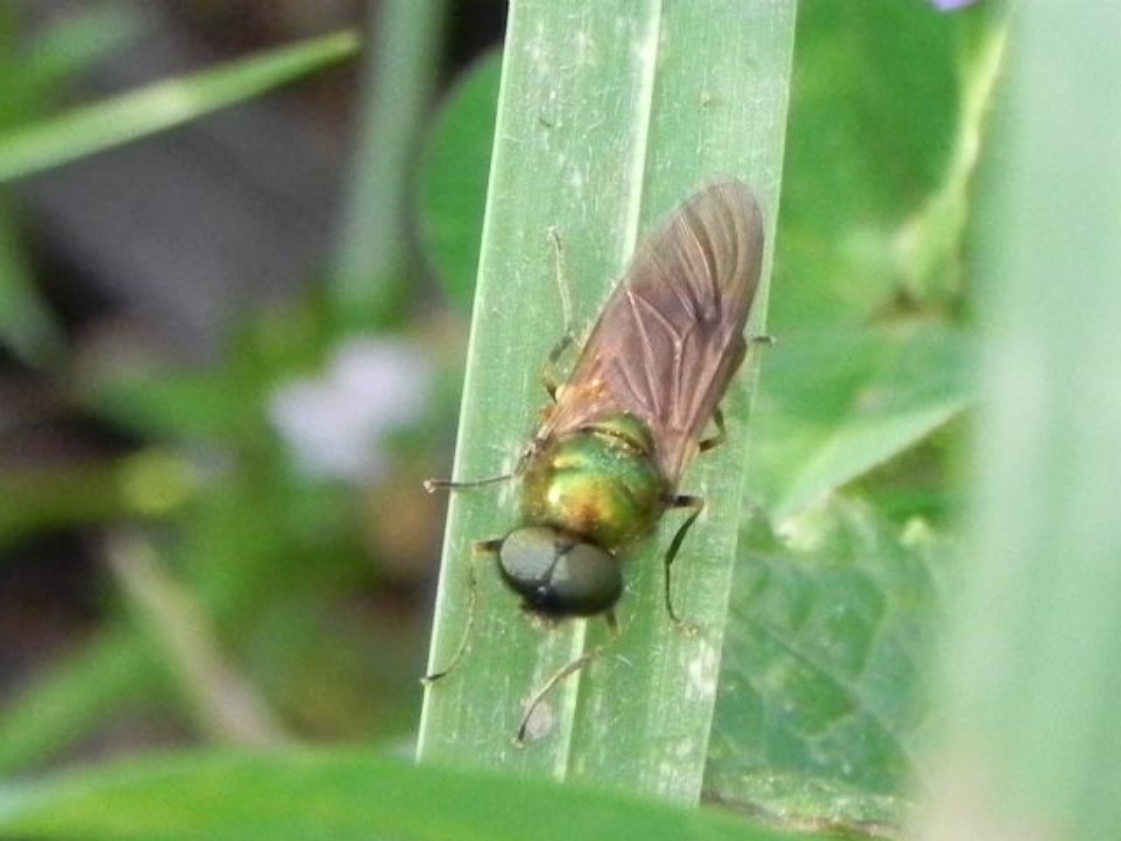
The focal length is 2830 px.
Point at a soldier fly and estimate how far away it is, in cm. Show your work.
Pixel: (631, 417)
Edge pixels: (521, 738), (741, 186)
Span in pixels = √((741 − 521)² + (738 − 186)²) = 594 px
Real span ≈ 1.2 cm
Depth = focal length × real span / span in pixels = 2830 × 1.2 / 594 = 5.7 cm
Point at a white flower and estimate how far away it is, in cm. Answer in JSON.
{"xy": [352, 407], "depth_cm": 9.3}
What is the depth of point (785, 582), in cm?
5.5
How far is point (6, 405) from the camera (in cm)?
9.8
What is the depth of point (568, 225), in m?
0.053
